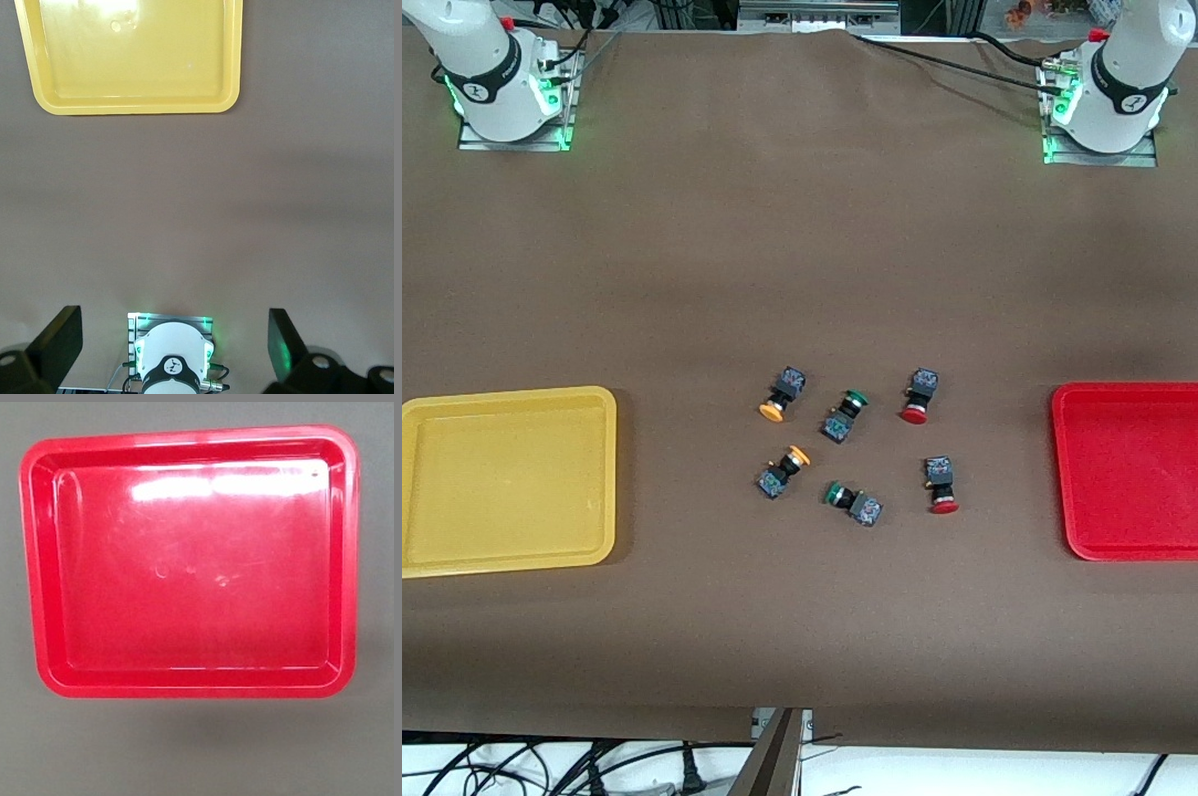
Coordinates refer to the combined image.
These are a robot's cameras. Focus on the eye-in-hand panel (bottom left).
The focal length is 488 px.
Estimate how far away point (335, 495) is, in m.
0.479
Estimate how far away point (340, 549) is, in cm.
47.8
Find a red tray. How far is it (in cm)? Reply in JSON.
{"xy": [188, 564], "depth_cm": 51.3}
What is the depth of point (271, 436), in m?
0.453
